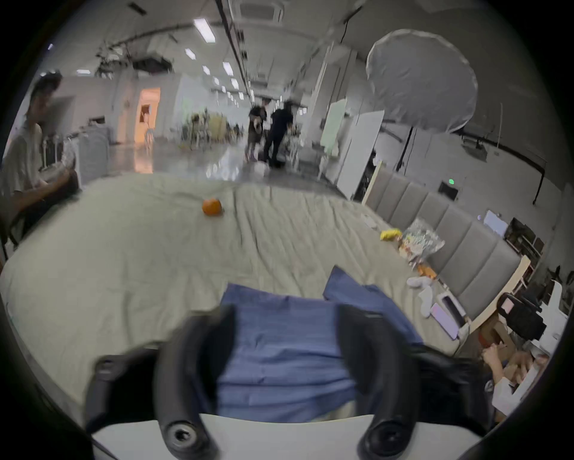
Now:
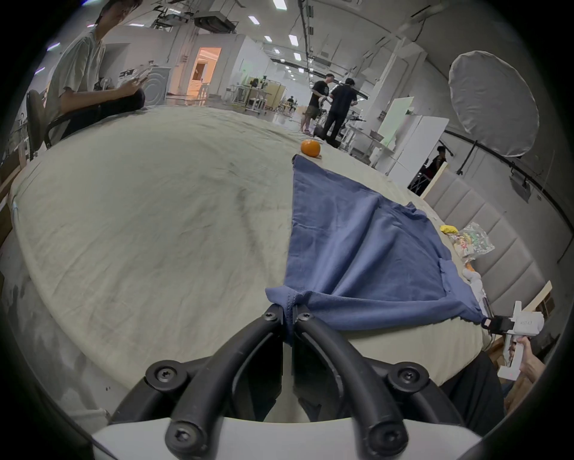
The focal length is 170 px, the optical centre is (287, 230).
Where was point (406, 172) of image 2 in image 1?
[353, 175]
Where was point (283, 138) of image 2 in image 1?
[191, 201]
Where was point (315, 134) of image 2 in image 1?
[259, 158]
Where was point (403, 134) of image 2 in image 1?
[344, 138]
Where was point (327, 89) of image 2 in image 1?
[264, 112]
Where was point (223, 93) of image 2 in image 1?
[168, 135]
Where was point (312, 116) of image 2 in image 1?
[255, 140]
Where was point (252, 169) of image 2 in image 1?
[144, 266]
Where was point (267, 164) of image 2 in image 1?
[158, 254]
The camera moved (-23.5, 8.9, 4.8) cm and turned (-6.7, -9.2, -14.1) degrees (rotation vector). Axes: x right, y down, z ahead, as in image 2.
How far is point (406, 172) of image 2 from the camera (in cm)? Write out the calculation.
In image 1: (353, 175)
Lens distortion: too large to triangulate
Estimated depth ≈ 250.8 cm
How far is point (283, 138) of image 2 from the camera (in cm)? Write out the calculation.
In image 1: (191, 201)
Lens distortion: too large to triangulate
Estimated depth ≈ 62.9 cm
